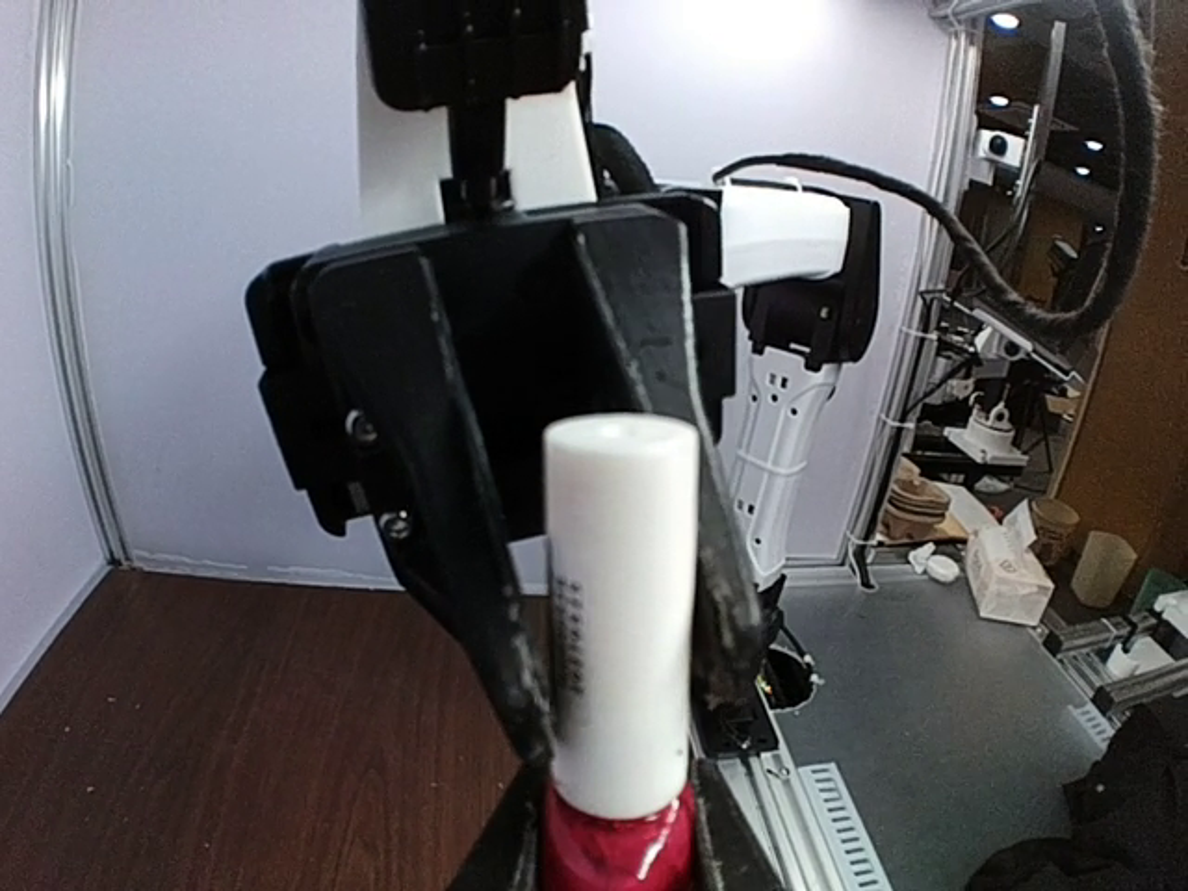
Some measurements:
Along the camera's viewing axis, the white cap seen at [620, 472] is 5 centimeters out.
